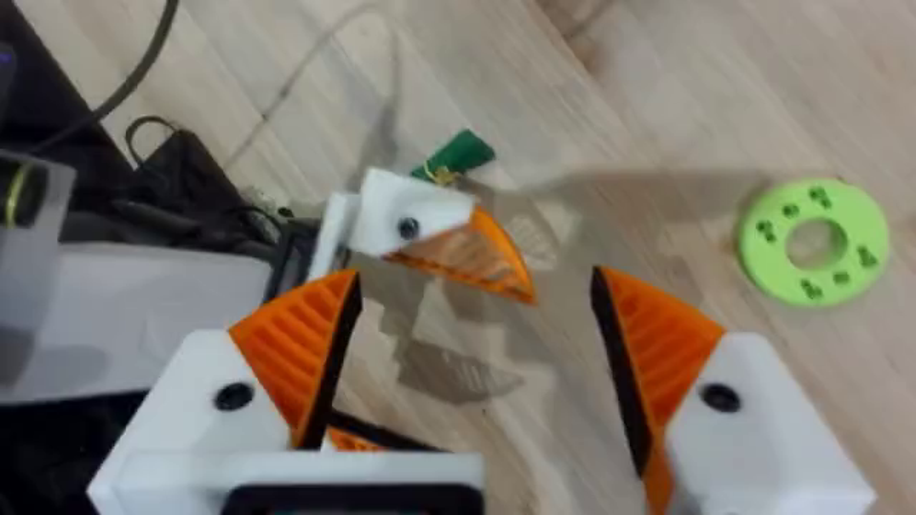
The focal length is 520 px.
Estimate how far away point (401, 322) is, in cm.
44.3
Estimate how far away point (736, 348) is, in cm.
12.9
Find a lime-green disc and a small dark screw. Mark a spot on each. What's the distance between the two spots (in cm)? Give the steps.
Lime-green disc: at (827, 200), depth ≈ 34.8 cm
Small dark screw: at (234, 398), depth ≈ 12.0 cm
Offset across the image ≈ 30.3 cm
Depth offset = 34.8 - 12.0 = 22.8 cm
Distance = √(offset across the image² + depth offset²) = √(30.3² + 22.8²) = 37.9 cm
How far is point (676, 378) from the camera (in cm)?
12.5
